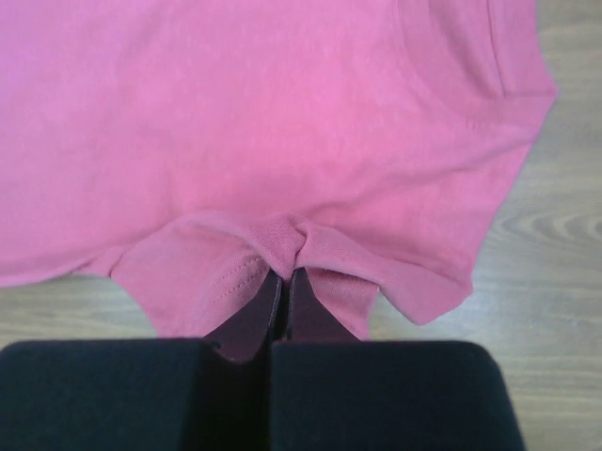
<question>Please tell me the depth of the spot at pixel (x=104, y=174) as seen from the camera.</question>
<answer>258 mm</answer>
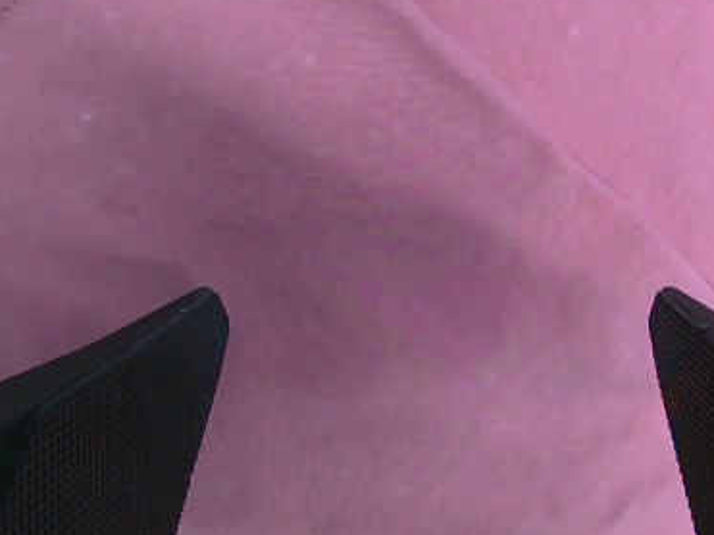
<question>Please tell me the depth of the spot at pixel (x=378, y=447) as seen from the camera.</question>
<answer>186 mm</answer>
